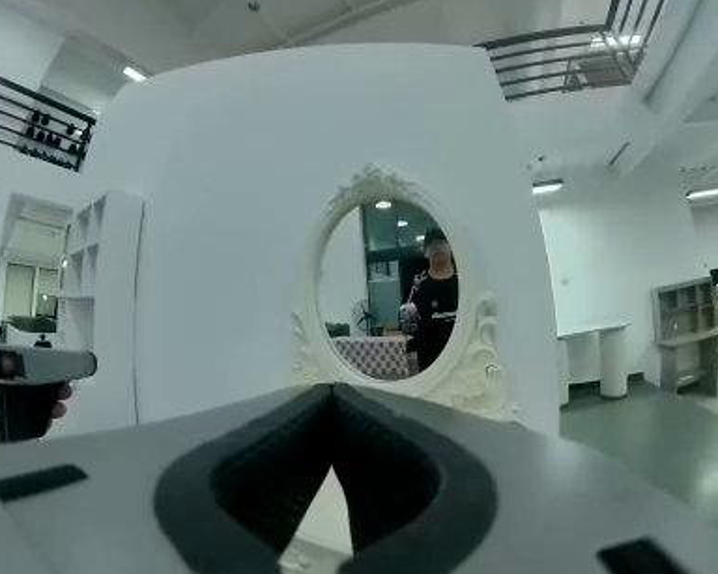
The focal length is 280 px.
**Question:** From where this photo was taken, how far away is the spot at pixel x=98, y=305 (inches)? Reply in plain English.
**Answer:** The z-distance from the camera to the spot at pixel x=98, y=305 is 46.9 in.

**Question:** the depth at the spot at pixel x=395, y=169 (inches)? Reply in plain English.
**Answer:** From where the picture was taken, the spot at pixel x=395, y=169 is about 32.9 in away.

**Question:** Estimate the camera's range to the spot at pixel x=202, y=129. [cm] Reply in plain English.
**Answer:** In this image, the depth of the spot at pixel x=202, y=129 is roughly 126.6 cm.

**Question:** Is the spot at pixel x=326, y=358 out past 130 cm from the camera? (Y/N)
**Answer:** N.

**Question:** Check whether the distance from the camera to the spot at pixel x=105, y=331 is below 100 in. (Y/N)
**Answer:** Y.

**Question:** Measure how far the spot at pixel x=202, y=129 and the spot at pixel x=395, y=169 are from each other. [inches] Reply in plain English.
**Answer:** distance from the spot at pixel x=202, y=129 to the spot at pixel x=395, y=169 is roughly 46.2 in

